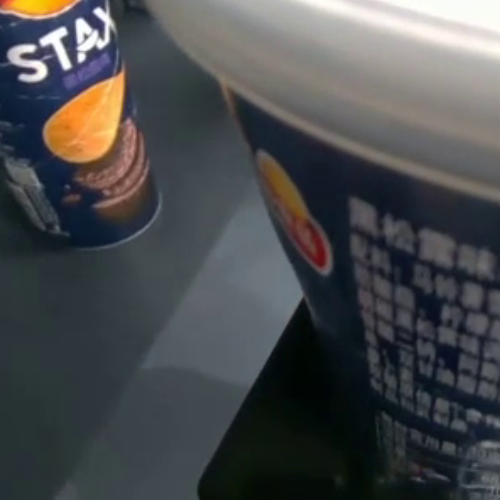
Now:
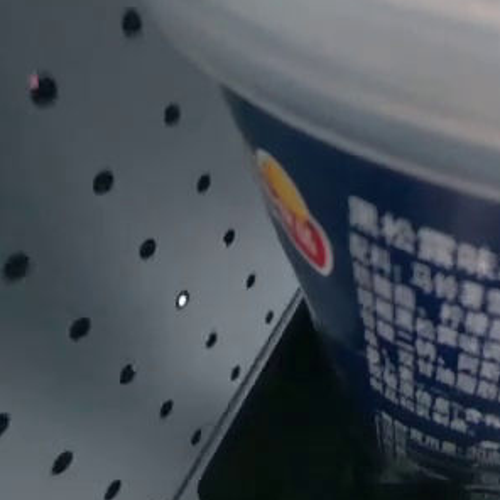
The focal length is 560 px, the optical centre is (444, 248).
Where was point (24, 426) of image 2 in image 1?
out of view
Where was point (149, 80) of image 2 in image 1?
out of view
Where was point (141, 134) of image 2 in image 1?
out of view
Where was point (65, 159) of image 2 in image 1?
out of view
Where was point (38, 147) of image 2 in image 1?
out of view
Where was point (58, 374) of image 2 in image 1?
out of view
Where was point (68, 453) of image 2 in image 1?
out of view
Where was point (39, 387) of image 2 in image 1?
out of view
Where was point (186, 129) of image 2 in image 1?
out of view
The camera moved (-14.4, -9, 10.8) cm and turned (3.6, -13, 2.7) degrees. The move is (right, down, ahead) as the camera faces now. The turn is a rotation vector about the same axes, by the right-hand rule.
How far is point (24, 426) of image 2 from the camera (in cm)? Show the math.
Same point in image 1: out of view, so can't triangulate
Estimated depth ≈ 13.1 cm
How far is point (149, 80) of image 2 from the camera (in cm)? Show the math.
Same point in image 1: out of view, so can't triangulate
Estimated depth ≈ 14.0 cm
